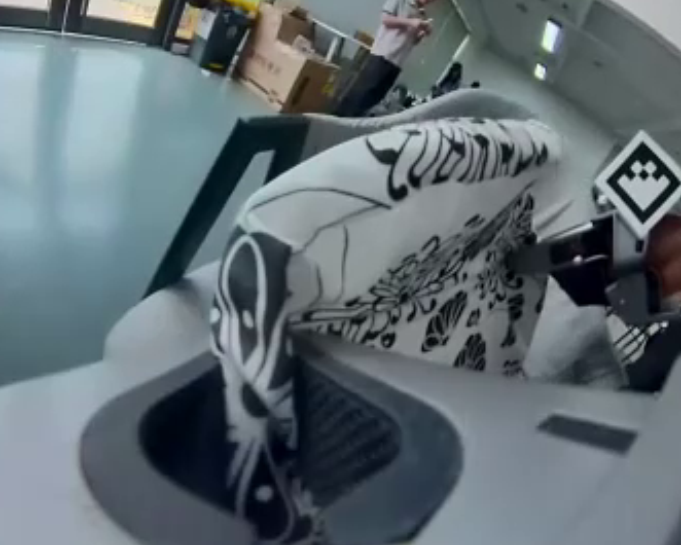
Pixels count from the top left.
The z-distance from the camera to the surface at 317,9 is 217 centimetres.
Measured in 3D, the distance from the surface at 307,64 to the surface at 9,23 is 204 centimetres.
The range from the camera to the surface at 307,64 is 181 centimetres.
The distance from the camera to the surface at 443,33 is 461 centimetres.
The difference in camera distance, the surface at 476,27 minus the surface at 9,23, is 421 centimetres.
Of the surface at 468,97 and the surface at 120,134, nearest the camera position is the surface at 468,97.
The 3D distance between the surface at 120,134 and the surface at 443,33 comes to 593 centimetres.
